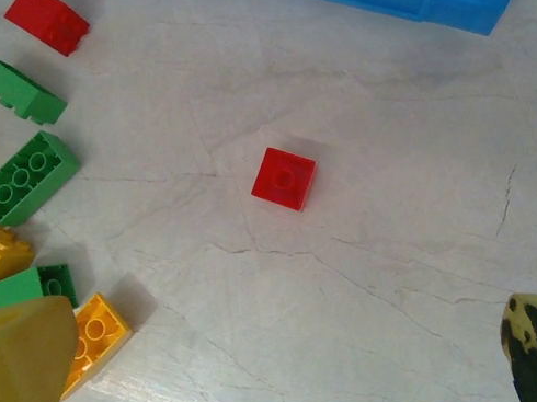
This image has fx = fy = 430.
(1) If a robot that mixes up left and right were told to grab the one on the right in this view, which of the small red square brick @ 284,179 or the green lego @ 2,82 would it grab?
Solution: the green lego
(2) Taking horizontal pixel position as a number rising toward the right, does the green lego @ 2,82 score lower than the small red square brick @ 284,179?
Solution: yes
